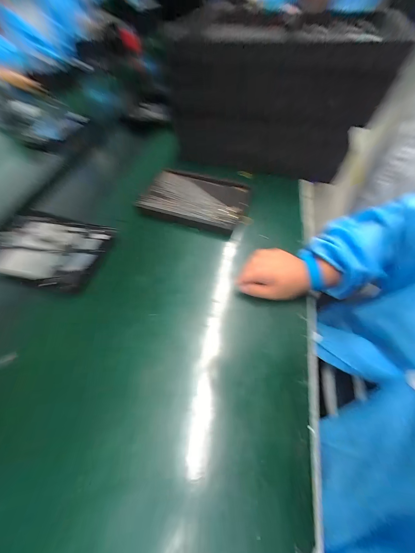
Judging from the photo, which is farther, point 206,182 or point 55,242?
point 206,182

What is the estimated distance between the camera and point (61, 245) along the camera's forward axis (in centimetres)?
38.6

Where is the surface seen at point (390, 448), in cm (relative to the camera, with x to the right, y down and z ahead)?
(16.2, 15.2, 16.6)

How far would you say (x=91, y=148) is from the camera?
86.8cm

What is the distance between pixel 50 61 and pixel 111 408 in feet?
5.557

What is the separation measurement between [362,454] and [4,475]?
49.8cm

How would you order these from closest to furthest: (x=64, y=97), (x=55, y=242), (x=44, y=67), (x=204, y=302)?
(x=55, y=242) < (x=204, y=302) < (x=44, y=67) < (x=64, y=97)

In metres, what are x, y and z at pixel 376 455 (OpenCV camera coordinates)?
(0.157, 0.166, 0.174)

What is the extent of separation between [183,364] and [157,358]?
7.4cm

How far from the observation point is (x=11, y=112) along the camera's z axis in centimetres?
72.7

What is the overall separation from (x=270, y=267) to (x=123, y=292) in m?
0.376

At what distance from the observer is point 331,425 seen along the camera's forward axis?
0.227 metres

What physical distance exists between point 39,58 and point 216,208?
1.449 metres

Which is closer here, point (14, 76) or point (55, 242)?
point (55, 242)

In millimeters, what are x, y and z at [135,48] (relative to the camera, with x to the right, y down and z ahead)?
(-460, -1452, 1195)

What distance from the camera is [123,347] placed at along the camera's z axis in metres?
0.487

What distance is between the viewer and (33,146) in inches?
27.69

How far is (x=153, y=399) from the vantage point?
0.460 metres

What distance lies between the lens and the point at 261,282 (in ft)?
0.987

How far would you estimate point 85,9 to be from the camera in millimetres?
1193

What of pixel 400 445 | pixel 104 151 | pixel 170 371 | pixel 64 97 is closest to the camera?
pixel 400 445

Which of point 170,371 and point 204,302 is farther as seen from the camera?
point 204,302

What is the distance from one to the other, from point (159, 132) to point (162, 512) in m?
1.032
